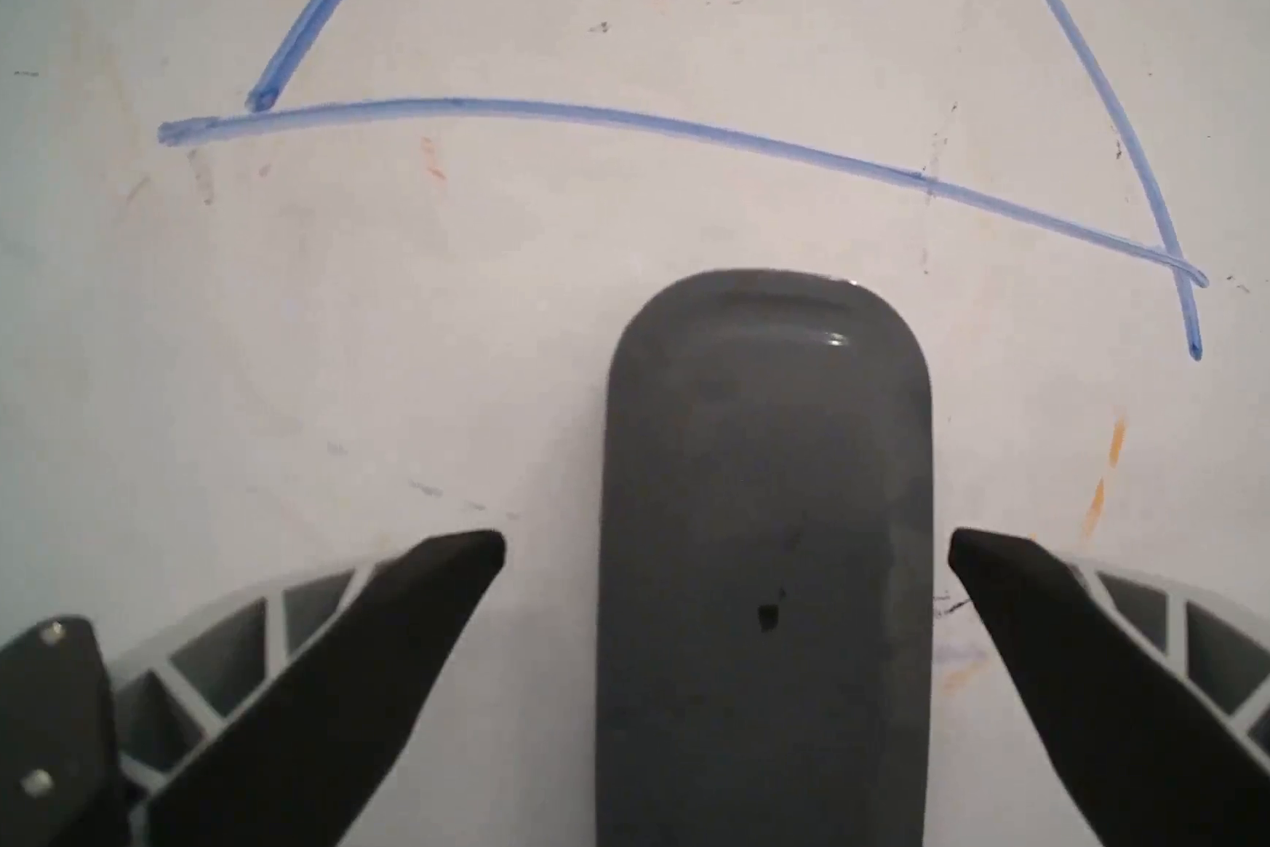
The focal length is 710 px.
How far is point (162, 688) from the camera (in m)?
0.060
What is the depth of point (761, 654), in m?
0.110
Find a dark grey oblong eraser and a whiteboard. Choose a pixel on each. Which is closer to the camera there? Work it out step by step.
Dark grey oblong eraser: at (769, 450), depth ≈ 11.4 cm
Whiteboard: at (1177, 73), depth ≈ 17.9 cm
Comparison: 11.4 < 17.9
Closer to the camera: dark grey oblong eraser
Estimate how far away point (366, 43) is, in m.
0.130
